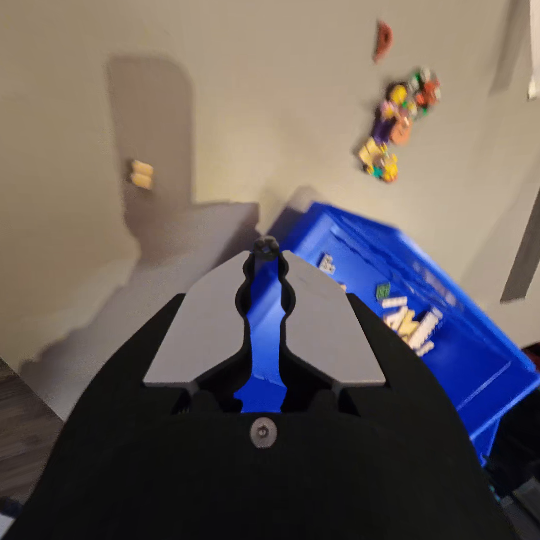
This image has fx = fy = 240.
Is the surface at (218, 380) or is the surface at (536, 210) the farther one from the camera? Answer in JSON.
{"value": "surface at (536, 210)"}
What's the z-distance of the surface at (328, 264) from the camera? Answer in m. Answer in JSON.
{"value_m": 0.237}
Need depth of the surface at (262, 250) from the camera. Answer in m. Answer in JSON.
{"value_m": 0.140}
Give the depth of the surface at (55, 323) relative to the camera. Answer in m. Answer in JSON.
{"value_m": 0.201}
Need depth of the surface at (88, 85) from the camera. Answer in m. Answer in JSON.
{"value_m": 0.145}
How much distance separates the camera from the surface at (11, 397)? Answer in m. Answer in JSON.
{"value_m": 1.108}
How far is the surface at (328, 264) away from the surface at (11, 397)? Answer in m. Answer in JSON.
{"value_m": 1.661}
